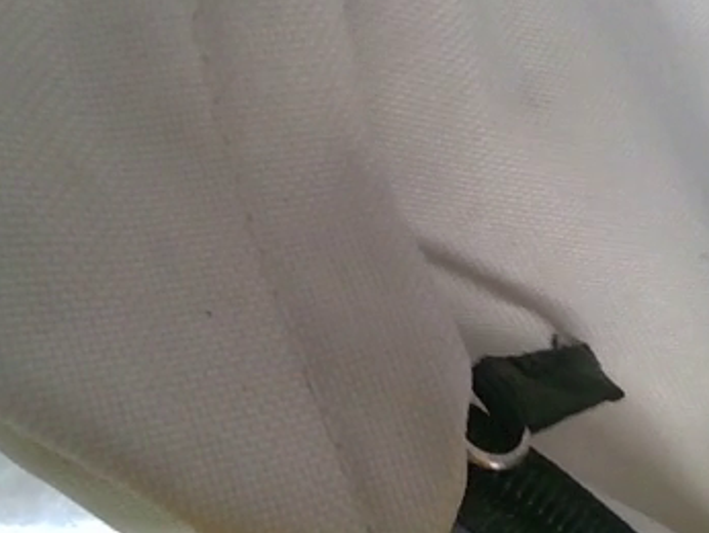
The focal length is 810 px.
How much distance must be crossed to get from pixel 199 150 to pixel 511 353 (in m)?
0.06

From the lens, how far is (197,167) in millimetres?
83

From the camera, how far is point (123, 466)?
0.08 m

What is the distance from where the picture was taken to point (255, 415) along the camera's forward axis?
7.8 centimetres

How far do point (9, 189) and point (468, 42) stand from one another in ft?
0.20

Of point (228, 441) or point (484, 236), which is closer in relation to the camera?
point (228, 441)

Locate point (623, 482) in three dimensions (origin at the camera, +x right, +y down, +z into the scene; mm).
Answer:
(46, 37, 135)

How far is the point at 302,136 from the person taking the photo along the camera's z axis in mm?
87

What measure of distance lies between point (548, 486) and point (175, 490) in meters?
0.05

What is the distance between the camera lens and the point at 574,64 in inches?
4.67

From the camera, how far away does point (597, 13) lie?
0.12 metres

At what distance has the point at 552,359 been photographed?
0.12 metres

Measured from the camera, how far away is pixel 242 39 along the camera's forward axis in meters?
0.09

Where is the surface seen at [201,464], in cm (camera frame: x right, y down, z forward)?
(-1.4, 1.9, 7.7)

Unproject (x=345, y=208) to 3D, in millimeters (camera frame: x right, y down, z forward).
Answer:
(-1, -6, 87)

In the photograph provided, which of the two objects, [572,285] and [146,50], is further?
[572,285]

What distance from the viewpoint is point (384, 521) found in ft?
0.26

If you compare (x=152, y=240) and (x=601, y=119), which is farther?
(x=601, y=119)

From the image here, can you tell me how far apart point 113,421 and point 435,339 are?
3.4cm
